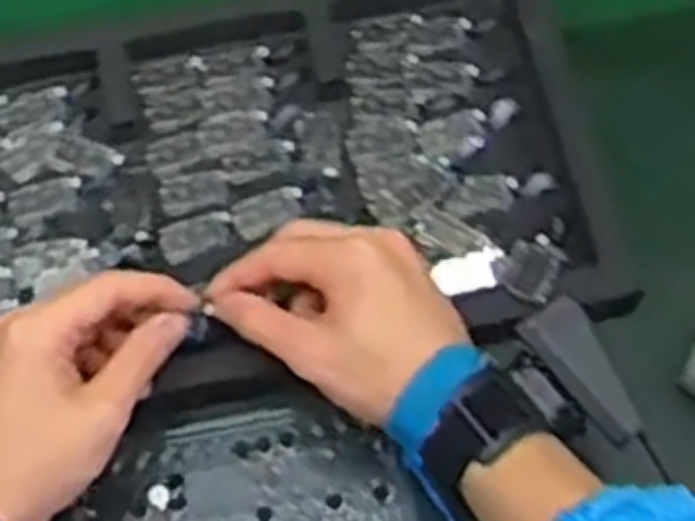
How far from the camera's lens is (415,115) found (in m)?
0.703

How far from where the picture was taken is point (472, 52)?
2.380 ft

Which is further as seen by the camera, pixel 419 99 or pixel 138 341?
pixel 419 99

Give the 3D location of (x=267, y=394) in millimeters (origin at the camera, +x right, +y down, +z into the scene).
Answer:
(-41, 69, 656)

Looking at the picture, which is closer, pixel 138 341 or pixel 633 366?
pixel 138 341

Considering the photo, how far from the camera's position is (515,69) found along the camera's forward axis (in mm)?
719

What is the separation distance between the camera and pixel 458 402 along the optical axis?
1.804 feet

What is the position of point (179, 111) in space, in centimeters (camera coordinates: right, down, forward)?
(-9.4, -8.3, 70.4)

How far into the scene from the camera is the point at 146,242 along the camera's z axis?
0.668 meters

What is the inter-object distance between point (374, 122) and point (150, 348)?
194 mm

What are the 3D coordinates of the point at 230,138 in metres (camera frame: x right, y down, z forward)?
(-0.065, -0.067, 0.700)

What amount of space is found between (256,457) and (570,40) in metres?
0.296

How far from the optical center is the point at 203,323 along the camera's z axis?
61.4 cm

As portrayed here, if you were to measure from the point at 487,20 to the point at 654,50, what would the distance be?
3.75 inches

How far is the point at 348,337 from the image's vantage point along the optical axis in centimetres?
56.3

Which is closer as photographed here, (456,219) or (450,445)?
(450,445)

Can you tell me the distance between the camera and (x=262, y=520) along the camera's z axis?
2.060 feet

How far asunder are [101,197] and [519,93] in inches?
9.38

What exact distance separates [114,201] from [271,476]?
6.80 inches

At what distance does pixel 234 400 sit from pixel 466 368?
0.144 m

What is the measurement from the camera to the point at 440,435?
554 mm
